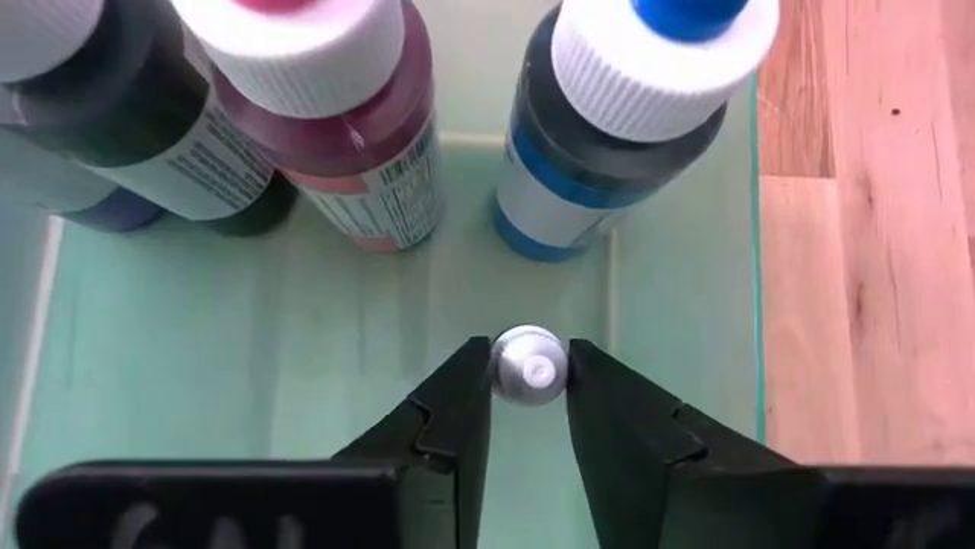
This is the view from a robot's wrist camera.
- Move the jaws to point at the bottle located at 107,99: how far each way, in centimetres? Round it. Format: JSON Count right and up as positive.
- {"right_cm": -7, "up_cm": 6}
